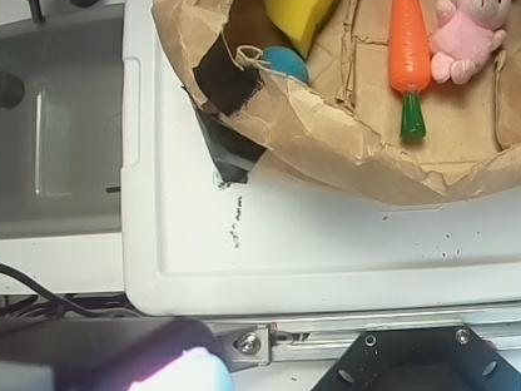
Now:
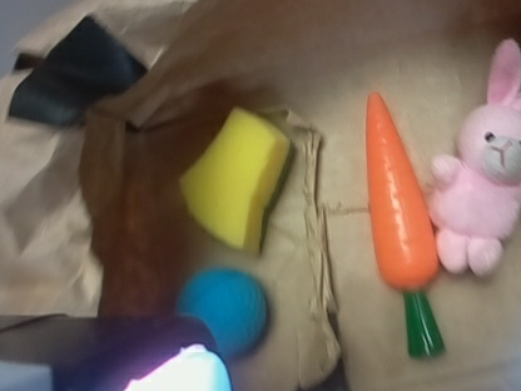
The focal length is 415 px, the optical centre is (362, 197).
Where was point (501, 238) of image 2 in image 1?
[475, 62]
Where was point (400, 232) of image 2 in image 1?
[408, 51]
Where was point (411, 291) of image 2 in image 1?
[408, 93]
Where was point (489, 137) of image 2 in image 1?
out of view
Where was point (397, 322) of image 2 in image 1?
[395, 121]
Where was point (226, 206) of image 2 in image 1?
[293, 11]
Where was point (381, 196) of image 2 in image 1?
[398, 28]
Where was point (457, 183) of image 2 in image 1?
[451, 20]
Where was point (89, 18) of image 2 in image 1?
out of view
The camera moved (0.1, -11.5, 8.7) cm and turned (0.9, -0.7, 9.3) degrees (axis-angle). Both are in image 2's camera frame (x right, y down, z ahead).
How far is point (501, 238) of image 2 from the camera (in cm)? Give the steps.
In image 1: (475, 62)
Lens distortion: small
With the camera's turn undone = (475, 62) rotated by (-0.9, 0.7, -9.3) degrees = (457, 52)
Disparity in y = 52 − 238 = -186 px
Pixels from centre = 52 − 197 = -145 px
Depth = (focal length × move down − pixels from centre × move ahead) / disparity = (415 × (-11.5) − (-145) × 8.7) / (-186) = (-4772.5 − (-1261.5)) / (-186) = -3511 / (-186) = 18.9 cm
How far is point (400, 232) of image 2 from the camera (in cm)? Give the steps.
In image 1: (408, 51)
Lens distortion: small
With the camera's turn undone = (408, 51) rotated by (-0.9, 0.7, -9.3) degrees = (389, 52)
Disparity in y = 52 − 232 = -180 px
Pixels from centre = 52 − 197 = -145 px
Depth = (focal length × move down − pixels from centre × move ahead) / disparity = (415 × (-11.5) − (-145) × 8.7) / (-180) = (-4772.5 − (-1261.5)) / (-180) = -3511 / (-180) = 19.5 cm
